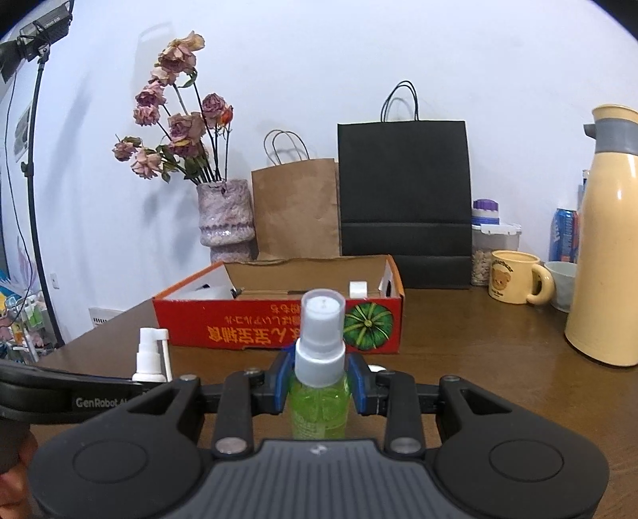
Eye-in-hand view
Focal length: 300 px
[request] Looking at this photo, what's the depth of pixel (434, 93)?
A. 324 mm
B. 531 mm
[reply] B
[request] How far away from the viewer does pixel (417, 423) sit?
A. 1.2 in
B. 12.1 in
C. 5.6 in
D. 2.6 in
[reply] D
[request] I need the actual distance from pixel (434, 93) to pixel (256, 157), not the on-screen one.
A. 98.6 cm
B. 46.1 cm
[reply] B
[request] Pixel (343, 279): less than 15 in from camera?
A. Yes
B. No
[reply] B
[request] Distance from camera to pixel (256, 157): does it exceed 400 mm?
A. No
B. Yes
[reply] B
